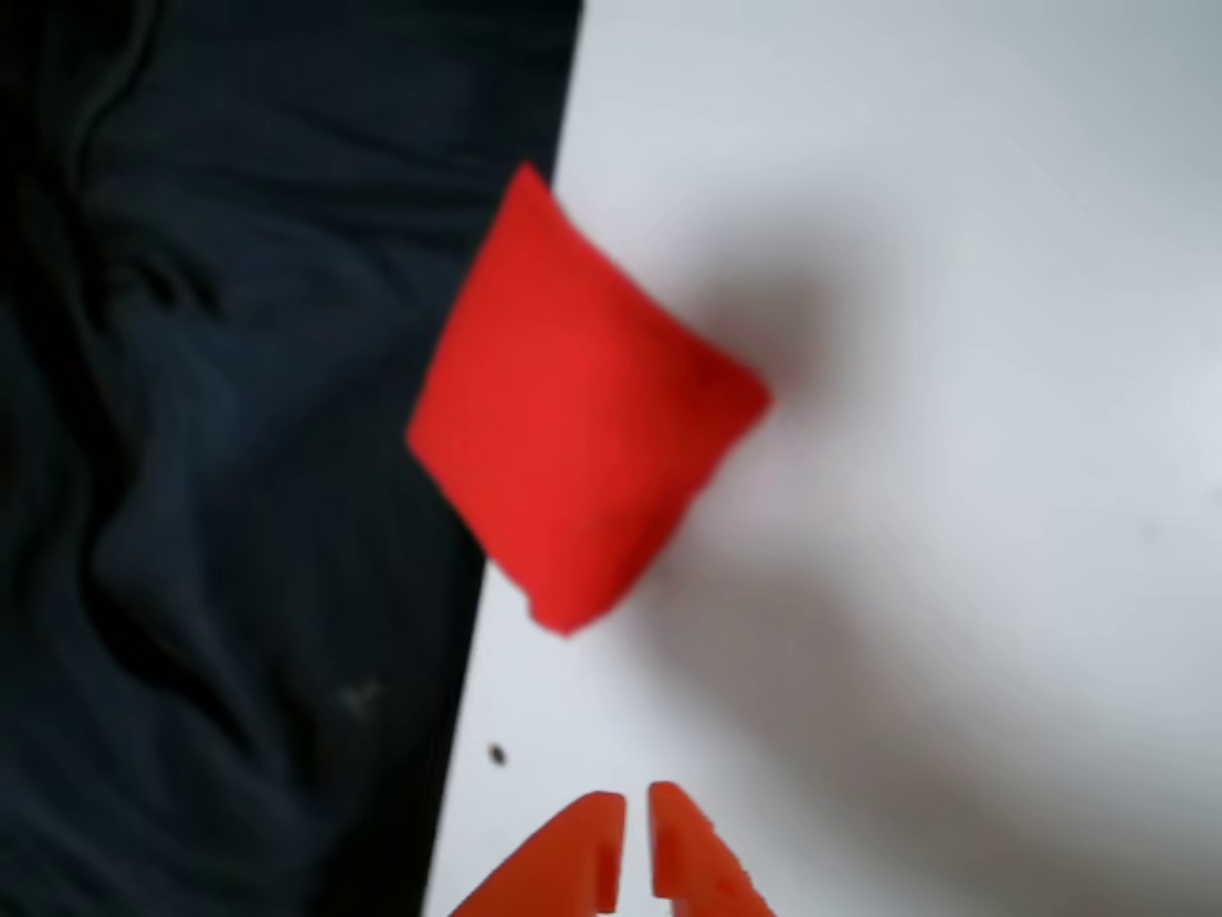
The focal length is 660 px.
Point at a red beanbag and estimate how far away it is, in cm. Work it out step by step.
Location: (575, 419)
Edge pixels: (451, 317), (675, 525)
Size in the image = √((675 − 451)² + (525 − 317)²) = 306 px
Physical size ≈ 9.5 cm
Depth = focal length × physical size ÷ size in the image = 660 × 9.5 ÷ 306 = 20.5 cm
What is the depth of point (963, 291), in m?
0.149
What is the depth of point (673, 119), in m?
0.175
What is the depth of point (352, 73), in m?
0.257
